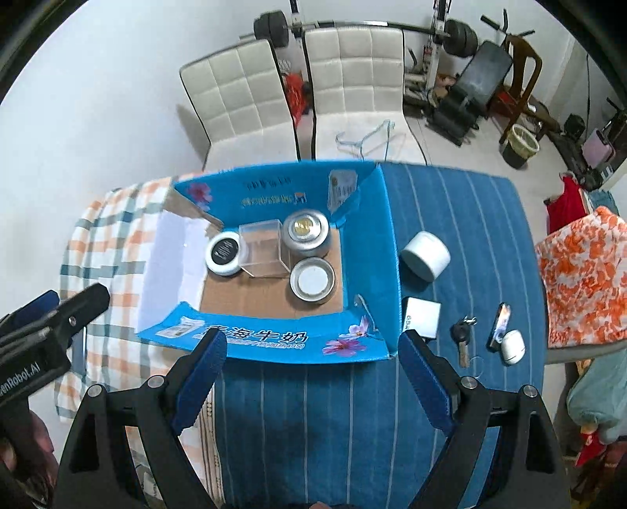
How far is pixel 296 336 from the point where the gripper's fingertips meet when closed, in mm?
177

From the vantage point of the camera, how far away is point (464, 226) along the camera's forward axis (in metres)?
0.365

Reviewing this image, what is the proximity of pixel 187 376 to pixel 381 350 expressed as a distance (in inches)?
7.92

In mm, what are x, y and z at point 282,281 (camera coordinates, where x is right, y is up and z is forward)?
(-45, -24, 376)

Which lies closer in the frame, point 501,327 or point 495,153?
point 501,327

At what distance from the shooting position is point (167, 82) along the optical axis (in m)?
0.713

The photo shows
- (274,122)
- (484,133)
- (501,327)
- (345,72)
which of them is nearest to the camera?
(501,327)

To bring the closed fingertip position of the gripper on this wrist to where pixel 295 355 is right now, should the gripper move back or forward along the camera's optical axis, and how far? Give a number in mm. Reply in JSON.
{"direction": "forward", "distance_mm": 115}

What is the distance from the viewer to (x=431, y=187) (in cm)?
39.6

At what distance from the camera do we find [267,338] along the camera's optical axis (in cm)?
29.4

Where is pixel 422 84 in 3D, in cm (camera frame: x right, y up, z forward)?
(92.2, 151.0, 141.7)

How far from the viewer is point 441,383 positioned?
6.9 cm

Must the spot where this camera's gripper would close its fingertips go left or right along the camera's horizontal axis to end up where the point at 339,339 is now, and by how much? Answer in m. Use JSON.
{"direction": "right", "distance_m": 0.032}

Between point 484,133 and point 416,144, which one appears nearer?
point 416,144

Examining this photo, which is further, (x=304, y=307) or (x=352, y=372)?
(x=304, y=307)

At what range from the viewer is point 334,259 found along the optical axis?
37.0 cm

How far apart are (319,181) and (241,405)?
0.358 meters

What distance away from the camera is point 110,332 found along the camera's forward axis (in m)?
0.388

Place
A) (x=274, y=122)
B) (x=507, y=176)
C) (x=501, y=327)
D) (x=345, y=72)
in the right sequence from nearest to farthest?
1. (x=501, y=327)
2. (x=345, y=72)
3. (x=274, y=122)
4. (x=507, y=176)

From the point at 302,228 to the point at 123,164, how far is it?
805 millimetres

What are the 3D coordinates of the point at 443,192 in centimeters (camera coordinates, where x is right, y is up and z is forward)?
(24.8, 13.8, 39.0)

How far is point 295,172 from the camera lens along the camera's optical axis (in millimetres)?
321

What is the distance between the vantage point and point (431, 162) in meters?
1.260

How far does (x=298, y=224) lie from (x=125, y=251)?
43.0 centimetres

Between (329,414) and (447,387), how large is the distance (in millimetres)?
295

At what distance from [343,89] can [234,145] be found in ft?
1.737

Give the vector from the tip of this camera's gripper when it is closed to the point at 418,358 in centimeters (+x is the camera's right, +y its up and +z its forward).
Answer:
(4.3, -0.1, -4.2)
